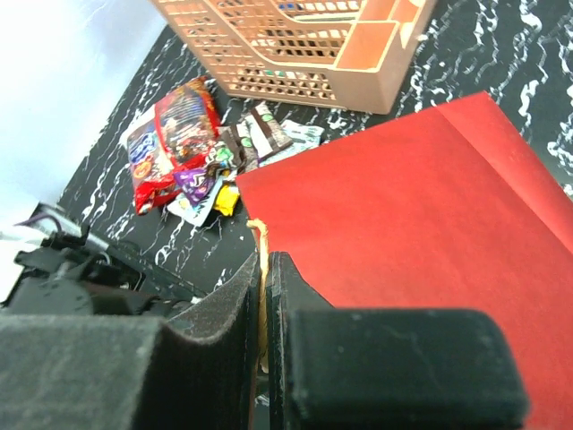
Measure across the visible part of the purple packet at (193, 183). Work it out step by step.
True span ≈ 4.8 cm
Endpoints: (183, 191), (207, 174)
Span in the image = sqrt((207 - 183)^2 + (191 - 174)^2) = 29 px
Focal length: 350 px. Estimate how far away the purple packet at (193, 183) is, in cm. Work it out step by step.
Distance from the camera = focal length * true span / span in the image = 350 * 4.8 / 29 = 57.9 cm
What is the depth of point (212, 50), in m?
0.556
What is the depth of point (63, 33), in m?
0.726
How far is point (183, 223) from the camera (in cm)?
59.9
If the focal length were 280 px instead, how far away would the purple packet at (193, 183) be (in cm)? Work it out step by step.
Distance from the camera = focal length * true span / span in the image = 280 * 4.8 / 29 = 46.3 cm
